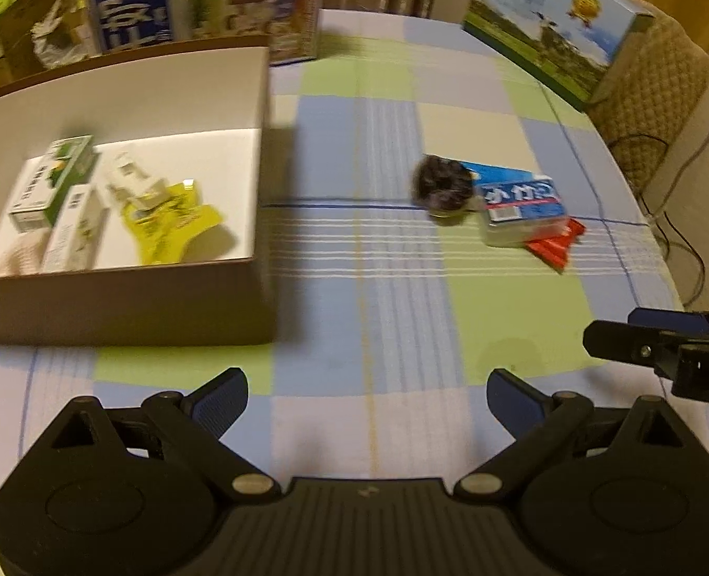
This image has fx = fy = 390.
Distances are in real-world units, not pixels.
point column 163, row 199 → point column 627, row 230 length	521 millimeters
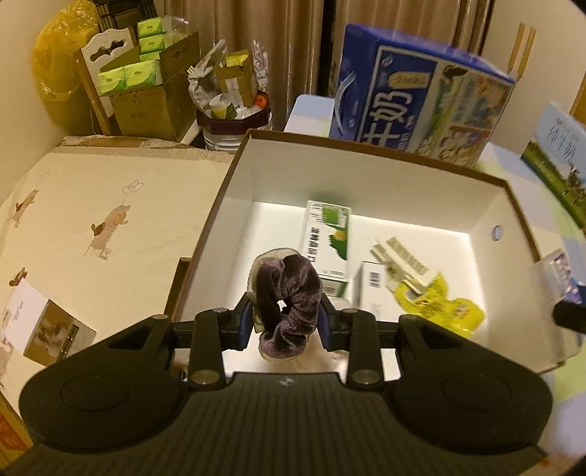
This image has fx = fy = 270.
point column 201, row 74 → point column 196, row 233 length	605 millimeters
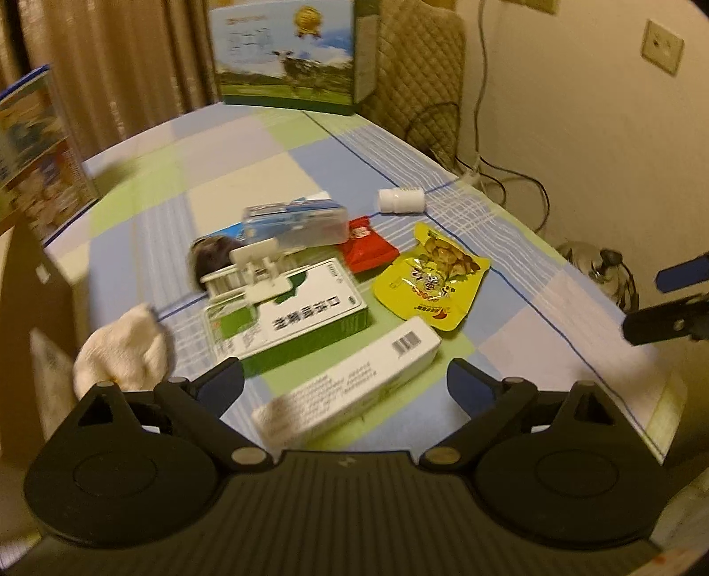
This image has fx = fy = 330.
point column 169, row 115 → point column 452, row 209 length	1392 millimeters
